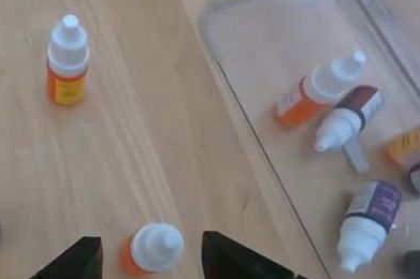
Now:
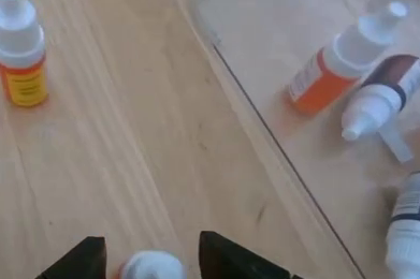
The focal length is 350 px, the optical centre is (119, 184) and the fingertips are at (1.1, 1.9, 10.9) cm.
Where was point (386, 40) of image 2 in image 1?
[351, 78]
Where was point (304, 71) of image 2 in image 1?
[289, 94]
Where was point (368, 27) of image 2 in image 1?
[338, 68]
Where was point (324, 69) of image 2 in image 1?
[304, 95]
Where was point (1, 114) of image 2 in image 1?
[44, 109]
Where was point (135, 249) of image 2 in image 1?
[146, 222]
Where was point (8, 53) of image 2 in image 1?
[60, 64]
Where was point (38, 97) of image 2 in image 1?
[75, 98]
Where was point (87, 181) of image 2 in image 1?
[111, 167]
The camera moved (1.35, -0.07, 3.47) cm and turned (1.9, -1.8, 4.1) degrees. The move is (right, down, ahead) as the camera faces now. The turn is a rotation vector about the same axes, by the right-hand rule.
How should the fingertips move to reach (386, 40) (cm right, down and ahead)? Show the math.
Match in image 1: (351, 78)
Lens distortion: small
Corrected for the turn = (351, 78) rotated by (-1.9, 1.8, -4.1) degrees = (357, 72)
Parallax in y = 72 − 40 = 32 px
Pixels from centre = 72 − 184 = -112 px
Depth = (focal length × move down − pixels from centre × move ahead) ÷ parallax = (350 × (-0.07) − (-112) × 3.47) ÷ 32 = (-24.5 − (-388.64)) ÷ 32 = 364.14 ÷ 32 = 11.4 cm
Right of the camera ≈ 8.8 cm
Down from the camera ≈ -4.8 cm
Offset = (right, down, depth) − fingertips = (8.8, -4.8, 11.4) − (1.1, 1.9, 10.9) = (7.7, -6.7, 0.5) cm
Is that point where the fingertips would close? no
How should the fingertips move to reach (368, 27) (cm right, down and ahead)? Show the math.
Match in image 1: (338, 68)
Lens distortion: small
Corrected for the turn = (338, 68) rotated by (-1.9, 1.8, -4.1) degrees = (342, 63)
Parallax in y = 63 − 27 = 36 px
Pixels from centre = 63 − 184 = -121 px
Depth = (focal length × move down − pixels from centre × move ahead) ÷ parallax = (350 × (-0.07) − (-121) × 3.47) ÷ 36 = (-24.5 − (-419.87)) ÷ 36 = 395.37 ÷ 36 = 11.0 cm
Right of the camera ≈ 8.0 cm
Down from the camera ≈ -5.0 cm
Offset = (right, down, depth) − fingertips = (8.0, -5.0, 11.0) − (1.1, 1.9, 10.9) = (6.9, -6.9, 0.1) cm
Is that point where the fingertips would close? no
